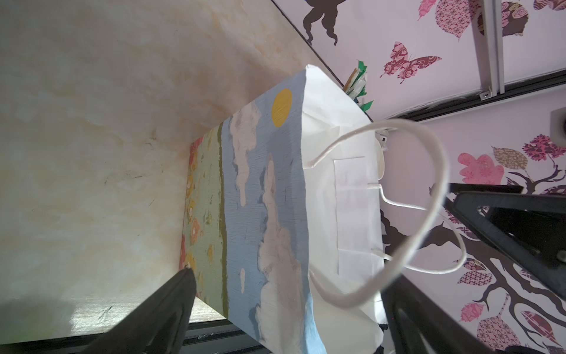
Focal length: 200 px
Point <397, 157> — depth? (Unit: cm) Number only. 92.7
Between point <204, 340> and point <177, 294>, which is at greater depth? point <204, 340>
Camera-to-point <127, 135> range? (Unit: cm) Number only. 28.4
